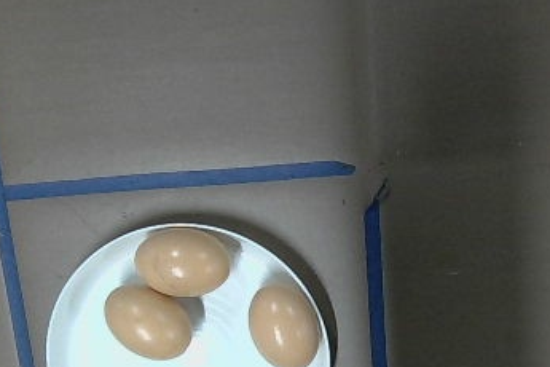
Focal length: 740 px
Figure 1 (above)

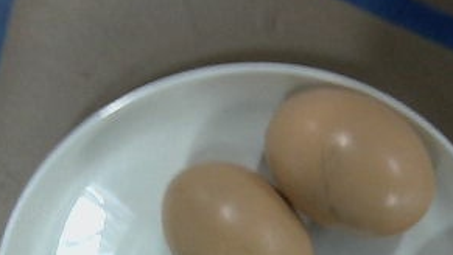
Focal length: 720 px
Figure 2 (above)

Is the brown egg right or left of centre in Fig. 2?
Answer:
right
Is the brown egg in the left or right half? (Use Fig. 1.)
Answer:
left
